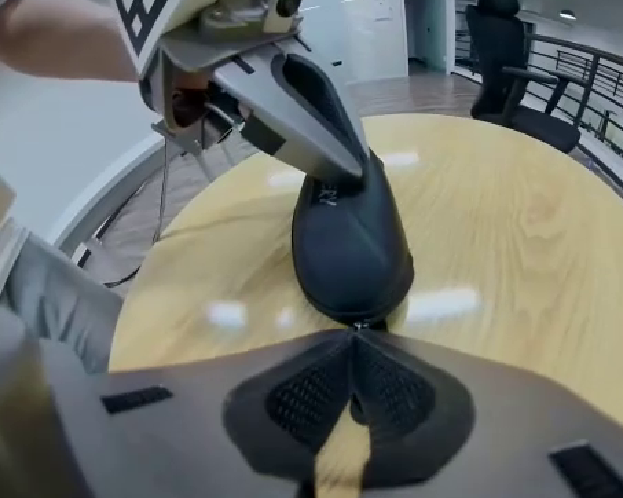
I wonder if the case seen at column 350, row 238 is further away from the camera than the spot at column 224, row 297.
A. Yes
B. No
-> B
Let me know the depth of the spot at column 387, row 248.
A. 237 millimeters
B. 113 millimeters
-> B
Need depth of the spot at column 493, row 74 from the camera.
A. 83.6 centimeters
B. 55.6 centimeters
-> B
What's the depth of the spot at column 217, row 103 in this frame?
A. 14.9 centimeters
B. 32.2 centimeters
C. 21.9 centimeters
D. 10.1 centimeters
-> D
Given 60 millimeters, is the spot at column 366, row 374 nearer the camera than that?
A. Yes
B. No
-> B
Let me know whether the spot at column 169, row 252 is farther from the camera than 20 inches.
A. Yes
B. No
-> B
